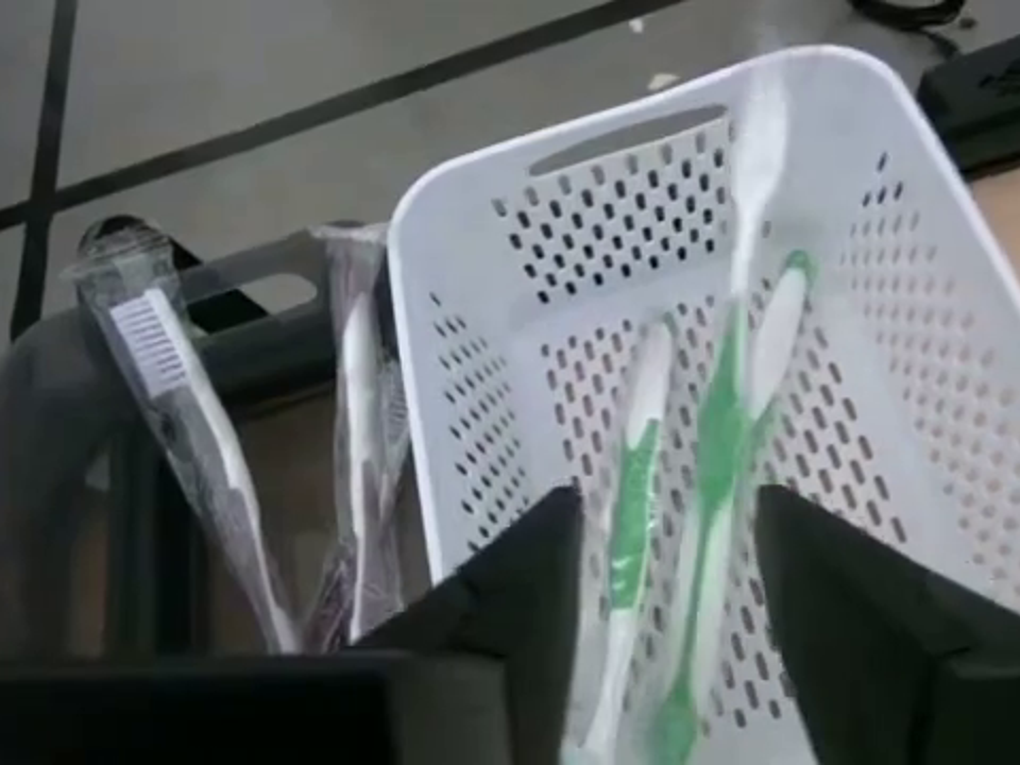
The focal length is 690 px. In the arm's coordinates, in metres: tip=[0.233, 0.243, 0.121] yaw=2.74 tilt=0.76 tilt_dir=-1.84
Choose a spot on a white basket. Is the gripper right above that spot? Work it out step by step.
White basket: at (938, 438)
Spot straight below the gripper: (680, 592)
Offset right in the picture ≈ 0.080 m
Offset up in the picture ≈ 0.043 m
Picture right, in the arm's axes = (cos(yaw), sin(yaw)) = (cos(2.74), sin(2.74)) = (-0.920, 0.391)
Picture up, in the arm's axes = (-sin(yaw), cos(yaw)) = (-0.391, -0.920)
Move = offset right · picture right + offset up · picture up = 0.080 · (-0.920, 0.391) + 0.043 · (-0.391, -0.920) = (-0.090, -0.008) m
Goal = tip + move = (0.233, 0.243) + (-0.090, -0.008) = (0.143, 0.235) m
Distance to move = √((-0.090)² + (-0.008)²) = 0.090 m
Lined up (within 0.02 m)? 0.090 ≥ 0.02, so no
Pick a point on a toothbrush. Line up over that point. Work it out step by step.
Toothbrush: at (166, 364)
Spot straight below the gripper: (680, 592)
Offset right in the picture ≈ -0.144 m
Offset up in the picture ≈ 0.060 m
Picture right, in the arm's axes = (cos(yaw), sin(yaw)) = (cos(2.74), sin(2.74)) = (-0.920, 0.391)
Picture up, in the arm's axes = (-sin(yaw), cos(yaw)) = (-0.391, -0.920)
Move = offset right · picture right + offset up · picture up = -0.144 · (-0.920, 0.391) + 0.060 · (-0.391, -0.920) = (0.109, -0.112) m
Goal = tip + move = (0.233, 0.243) + (0.109, -0.112) = (0.342, 0.131) m
Distance to move = √(0.109² + (-0.112)²) = 0.156 m
Lined up before moving (within 0.02 m)? 0.156 ≥ 0.02, so no
